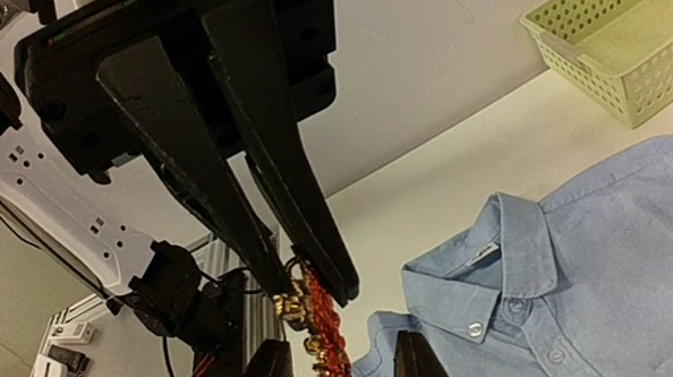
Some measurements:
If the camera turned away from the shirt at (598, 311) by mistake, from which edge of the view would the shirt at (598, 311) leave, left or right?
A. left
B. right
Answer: B.
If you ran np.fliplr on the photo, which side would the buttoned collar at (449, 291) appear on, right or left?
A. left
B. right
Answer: A.
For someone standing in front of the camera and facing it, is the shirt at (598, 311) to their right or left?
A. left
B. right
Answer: A.
